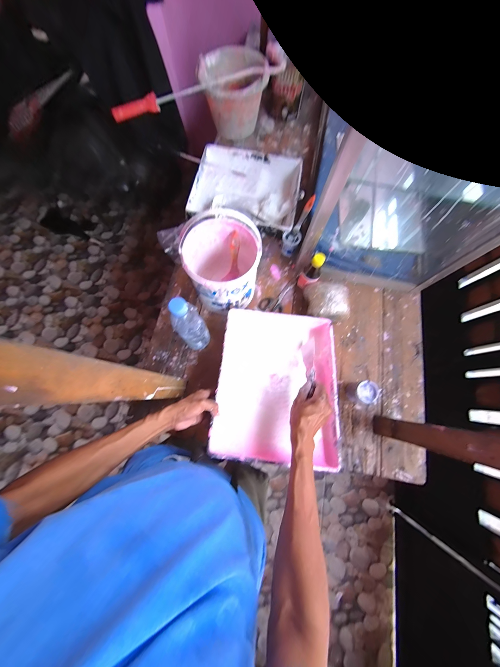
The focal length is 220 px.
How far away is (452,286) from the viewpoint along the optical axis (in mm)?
1050

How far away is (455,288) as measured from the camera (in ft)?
3.394

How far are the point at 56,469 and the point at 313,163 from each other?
3.575 ft

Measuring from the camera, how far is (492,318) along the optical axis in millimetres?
856

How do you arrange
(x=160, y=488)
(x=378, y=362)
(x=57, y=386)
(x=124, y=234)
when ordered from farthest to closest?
(x=124, y=234) → (x=378, y=362) → (x=160, y=488) → (x=57, y=386)

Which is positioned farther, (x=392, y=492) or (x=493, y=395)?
(x=392, y=492)

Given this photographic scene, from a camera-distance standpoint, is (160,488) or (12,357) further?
(160,488)

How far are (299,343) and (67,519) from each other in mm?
549

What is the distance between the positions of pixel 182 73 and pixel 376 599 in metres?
3.042

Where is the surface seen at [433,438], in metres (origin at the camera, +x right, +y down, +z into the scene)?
(0.340, 0.194, 0.401)

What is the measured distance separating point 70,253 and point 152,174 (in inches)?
32.77

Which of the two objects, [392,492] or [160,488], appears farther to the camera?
[392,492]

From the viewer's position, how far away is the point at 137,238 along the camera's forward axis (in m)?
1.616

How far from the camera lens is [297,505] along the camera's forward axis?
0.340 metres

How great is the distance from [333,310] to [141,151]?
1.508 m

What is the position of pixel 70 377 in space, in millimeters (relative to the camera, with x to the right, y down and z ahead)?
(-165, 40, 199)

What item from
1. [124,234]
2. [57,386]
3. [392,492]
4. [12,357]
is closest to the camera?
[12,357]

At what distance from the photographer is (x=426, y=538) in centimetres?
98.7

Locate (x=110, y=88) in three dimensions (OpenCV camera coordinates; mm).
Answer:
(-636, -1113, 984)

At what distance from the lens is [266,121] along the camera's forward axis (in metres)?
0.909

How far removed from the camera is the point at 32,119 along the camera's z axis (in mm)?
1009

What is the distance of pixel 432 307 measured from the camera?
1.119m

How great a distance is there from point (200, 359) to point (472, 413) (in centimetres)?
107.8
